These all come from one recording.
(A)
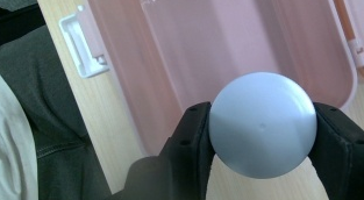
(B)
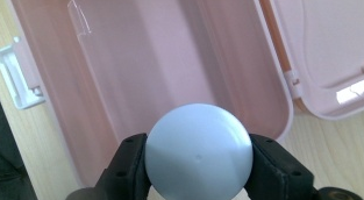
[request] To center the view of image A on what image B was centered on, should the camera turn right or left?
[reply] Right
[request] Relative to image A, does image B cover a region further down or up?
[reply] Up
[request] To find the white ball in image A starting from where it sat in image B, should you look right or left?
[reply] Right
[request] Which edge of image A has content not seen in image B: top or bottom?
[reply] Bottom
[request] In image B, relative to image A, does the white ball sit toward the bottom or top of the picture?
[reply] Bottom
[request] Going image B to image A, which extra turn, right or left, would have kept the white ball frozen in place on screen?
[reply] Right
